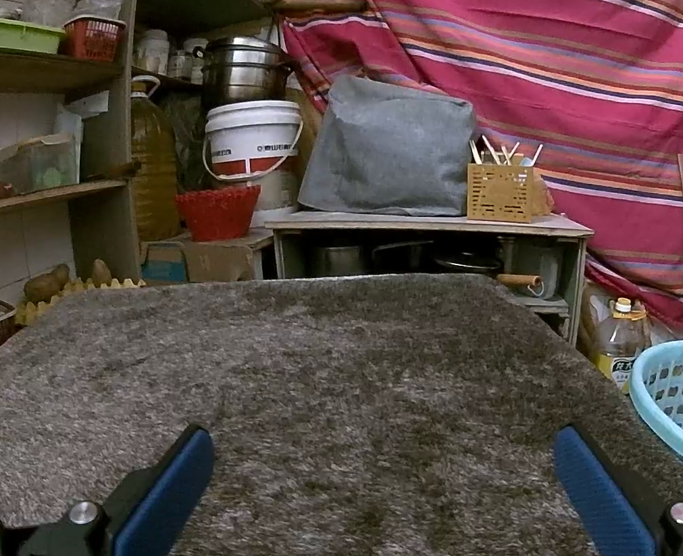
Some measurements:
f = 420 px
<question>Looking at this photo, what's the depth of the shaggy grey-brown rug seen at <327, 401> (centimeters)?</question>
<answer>Around 31.3 centimeters.</answer>
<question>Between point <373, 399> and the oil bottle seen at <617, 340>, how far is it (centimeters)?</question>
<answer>Roughly 104.4 centimeters in a straight line.</answer>
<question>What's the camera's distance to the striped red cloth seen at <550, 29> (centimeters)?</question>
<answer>103.0 centimeters or so.</answer>
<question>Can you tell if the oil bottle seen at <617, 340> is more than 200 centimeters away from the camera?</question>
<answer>No.</answer>
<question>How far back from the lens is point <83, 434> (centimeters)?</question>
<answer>The camera is 26.9 centimeters from point <83, 434>.</answer>
